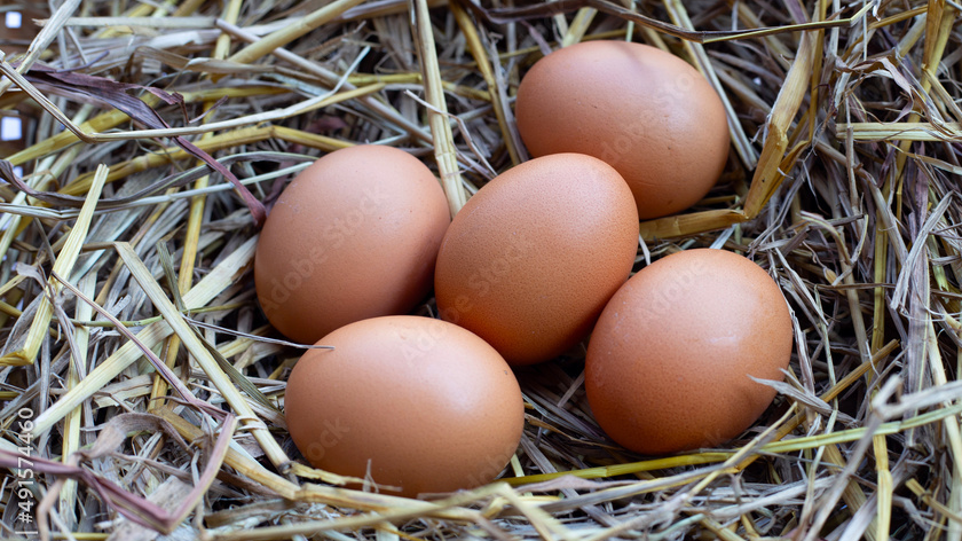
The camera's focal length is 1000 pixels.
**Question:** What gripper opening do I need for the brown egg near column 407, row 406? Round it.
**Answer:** 4 cm

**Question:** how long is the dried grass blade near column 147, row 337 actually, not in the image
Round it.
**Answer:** 7 cm

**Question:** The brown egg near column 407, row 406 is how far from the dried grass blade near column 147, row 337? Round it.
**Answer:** 8 cm

